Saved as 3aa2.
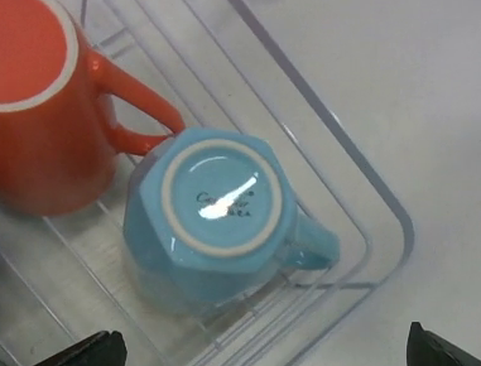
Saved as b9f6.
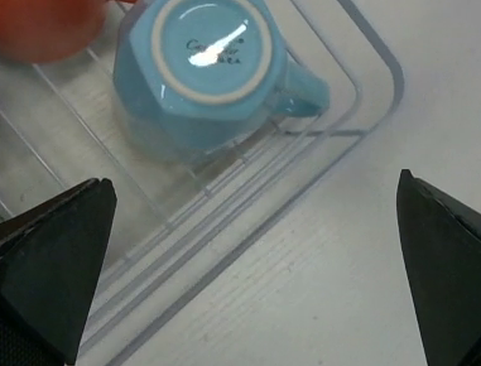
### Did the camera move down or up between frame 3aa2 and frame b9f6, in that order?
Down.

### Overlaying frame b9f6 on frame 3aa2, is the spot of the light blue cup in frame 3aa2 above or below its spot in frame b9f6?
Below.

